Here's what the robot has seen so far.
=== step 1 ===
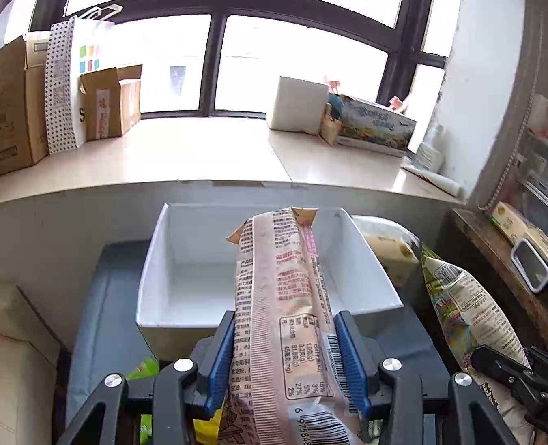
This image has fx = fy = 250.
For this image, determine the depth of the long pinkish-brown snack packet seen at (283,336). 93 mm or so.
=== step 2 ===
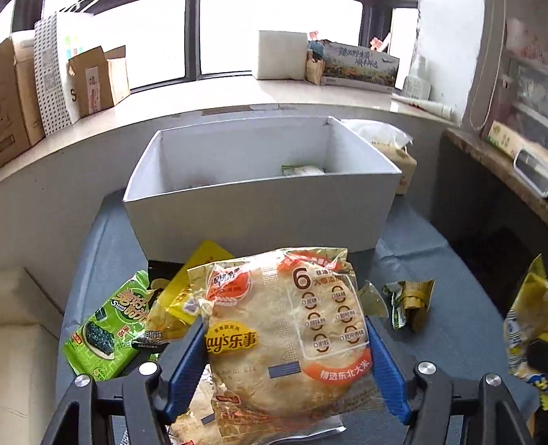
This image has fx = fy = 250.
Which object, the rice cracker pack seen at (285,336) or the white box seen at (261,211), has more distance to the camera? That would be the white box.
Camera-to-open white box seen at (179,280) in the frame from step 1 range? Estimated at 377 mm.
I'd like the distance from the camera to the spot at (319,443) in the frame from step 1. Approximately 59 mm.
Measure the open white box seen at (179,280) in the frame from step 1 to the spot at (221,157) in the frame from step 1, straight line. Around 266 mm, point to point.
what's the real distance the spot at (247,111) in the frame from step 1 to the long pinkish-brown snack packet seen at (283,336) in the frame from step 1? Just about 931 mm.
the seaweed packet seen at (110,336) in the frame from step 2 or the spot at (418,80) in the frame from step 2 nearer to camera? The seaweed packet seen at (110,336) in the frame from step 2 is closer to the camera.
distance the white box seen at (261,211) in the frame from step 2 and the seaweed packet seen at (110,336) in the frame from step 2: Best guess: 204 mm.
